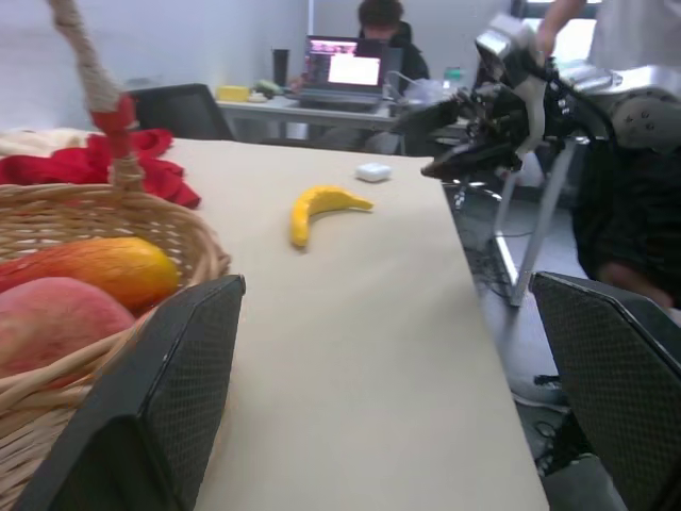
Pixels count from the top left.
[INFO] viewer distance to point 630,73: 34.1 cm
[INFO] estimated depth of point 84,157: 60.1 cm
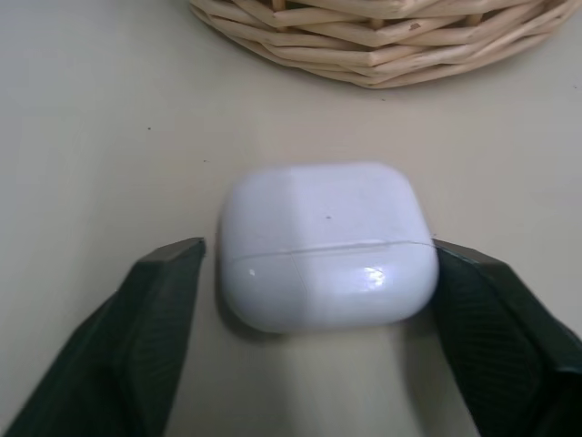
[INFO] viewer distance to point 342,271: 7.8 cm
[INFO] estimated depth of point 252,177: 9.5 cm
